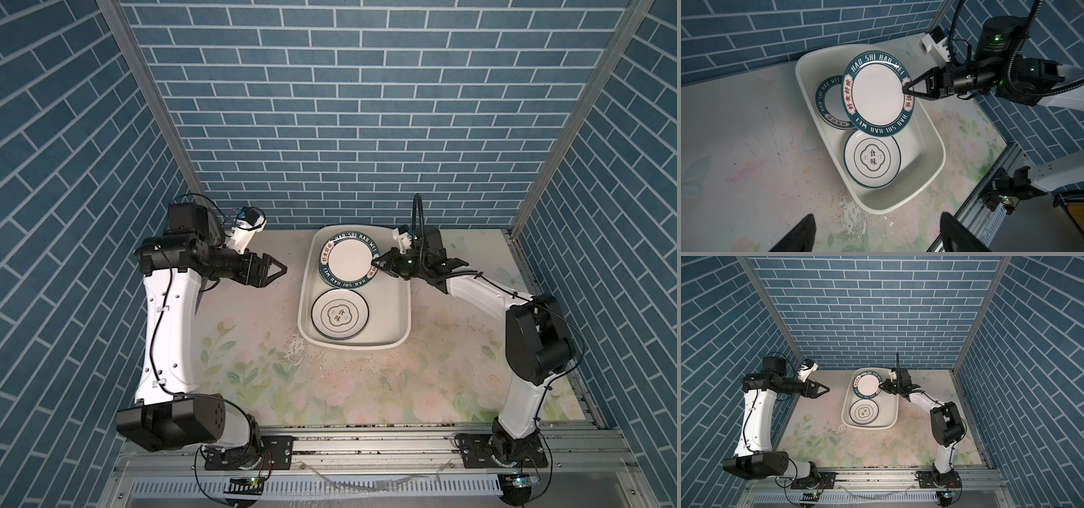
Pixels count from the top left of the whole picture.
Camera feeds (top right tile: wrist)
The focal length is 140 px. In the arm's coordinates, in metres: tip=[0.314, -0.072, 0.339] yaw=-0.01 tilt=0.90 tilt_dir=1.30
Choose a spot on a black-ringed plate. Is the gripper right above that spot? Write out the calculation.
Black-ringed plate: at (872, 159)
Spot straight below the gripper: (838, 205)
Error right in the picture ≈ 0.090 m
Error up in the picture ≈ 0.118 m
Picture right, in the arm's axes = (cos(yaw), sin(yaw)) = (cos(-0.01), sin(-0.01)) = (1.000, -0.010)
Picture up, in the arm's axes = (-sin(yaw), cos(yaw)) = (0.010, 1.000)
Move = error right × picture right + error up × picture up = 0.090 × (1.000, -0.010) + 0.118 × (0.010, 1.000) = (0.091, 0.117) m
Goal = tip + move = (0.314, -0.072) + (0.091, 0.117) = (0.405, 0.045) m
Distance to move = √(0.091² + 0.117²) = 0.148 m
Lined up (within 0.02 m)? 0.148 ≥ 0.02, so no
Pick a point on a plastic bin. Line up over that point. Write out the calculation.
Plastic bin: at (921, 174)
Spot straight below the gripper: (838, 205)
Error right in the picture ≈ 0.245 m
Error up in the picture ≈ 0.078 m
Picture right, in the arm's axes = (cos(yaw), sin(yaw)) = (cos(-0.01), sin(-0.01)) = (1.000, -0.010)
Picture up, in the arm's axes = (-sin(yaw), cos(yaw)) = (0.010, 1.000)
Move = error right × picture right + error up × picture up = 0.245 × (1.000, -0.010) + 0.078 × (0.010, 1.000) = (0.246, 0.076) m
Goal = tip + move = (0.314, -0.072) + (0.246, 0.076) = (0.560, 0.004) m
Distance to move = √(0.246² + 0.076²) = 0.257 m
Lined up before moving (within 0.02 m)? 0.257 ≥ 0.02, so no
